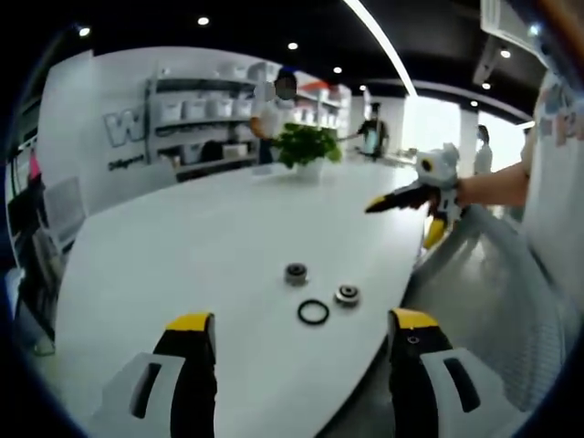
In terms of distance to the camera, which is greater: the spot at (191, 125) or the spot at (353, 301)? The spot at (191, 125)
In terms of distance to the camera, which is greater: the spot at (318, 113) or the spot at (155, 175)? The spot at (318, 113)
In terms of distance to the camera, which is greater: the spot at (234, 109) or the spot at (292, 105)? The spot at (234, 109)
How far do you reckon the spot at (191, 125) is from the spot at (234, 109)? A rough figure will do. ~0.6 m
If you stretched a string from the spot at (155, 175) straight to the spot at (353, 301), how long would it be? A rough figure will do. ~1.3 m
